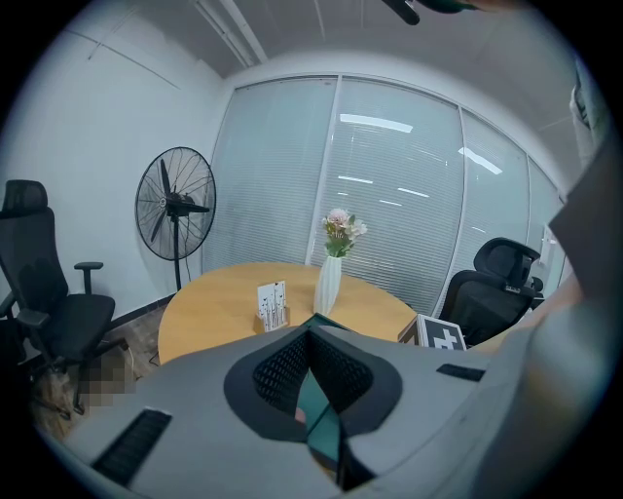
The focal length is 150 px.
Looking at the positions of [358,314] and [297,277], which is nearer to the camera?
[358,314]

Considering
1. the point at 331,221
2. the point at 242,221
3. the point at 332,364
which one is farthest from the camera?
the point at 242,221

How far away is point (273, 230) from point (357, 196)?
683mm

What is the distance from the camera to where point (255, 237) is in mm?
1164

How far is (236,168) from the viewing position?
3.679 ft

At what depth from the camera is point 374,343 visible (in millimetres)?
69

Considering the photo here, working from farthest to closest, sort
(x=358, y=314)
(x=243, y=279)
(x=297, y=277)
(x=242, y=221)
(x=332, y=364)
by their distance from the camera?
1. (x=242, y=221)
2. (x=297, y=277)
3. (x=243, y=279)
4. (x=358, y=314)
5. (x=332, y=364)

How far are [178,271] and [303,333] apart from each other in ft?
4.522

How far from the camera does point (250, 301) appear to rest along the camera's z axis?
48.9cm

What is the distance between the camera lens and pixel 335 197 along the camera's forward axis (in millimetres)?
1005

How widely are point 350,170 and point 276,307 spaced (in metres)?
0.998

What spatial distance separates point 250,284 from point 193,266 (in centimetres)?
113.3

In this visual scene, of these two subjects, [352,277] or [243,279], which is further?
[352,277]

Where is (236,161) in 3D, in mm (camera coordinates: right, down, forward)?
(-679, -791, 1114)

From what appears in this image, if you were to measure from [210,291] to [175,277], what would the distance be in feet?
2.941

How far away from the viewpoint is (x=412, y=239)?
939 mm

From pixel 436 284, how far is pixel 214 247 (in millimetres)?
1976

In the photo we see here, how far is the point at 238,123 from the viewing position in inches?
41.71

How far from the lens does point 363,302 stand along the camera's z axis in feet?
2.112

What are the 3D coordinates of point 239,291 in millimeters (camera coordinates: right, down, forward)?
(-286, 168, 537)

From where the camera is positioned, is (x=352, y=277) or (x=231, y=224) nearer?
(x=352, y=277)

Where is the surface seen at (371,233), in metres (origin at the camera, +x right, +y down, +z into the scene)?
(0.419, -0.114, 0.992)

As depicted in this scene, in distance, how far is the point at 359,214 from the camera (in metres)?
0.990
